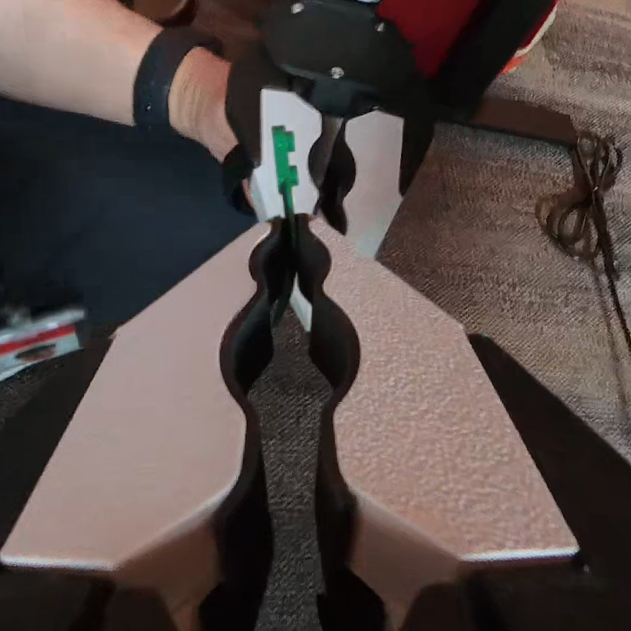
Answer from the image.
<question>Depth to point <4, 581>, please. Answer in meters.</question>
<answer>0.064m</answer>
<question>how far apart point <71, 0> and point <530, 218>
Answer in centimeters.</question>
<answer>92.6cm</answer>
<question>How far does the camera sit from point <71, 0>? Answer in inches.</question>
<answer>12.1in</answer>
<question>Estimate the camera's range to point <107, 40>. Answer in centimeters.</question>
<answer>31.1cm</answer>
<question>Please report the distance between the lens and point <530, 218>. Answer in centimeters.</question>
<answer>107.7cm</answer>
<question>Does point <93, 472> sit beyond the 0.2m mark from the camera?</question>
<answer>no</answer>
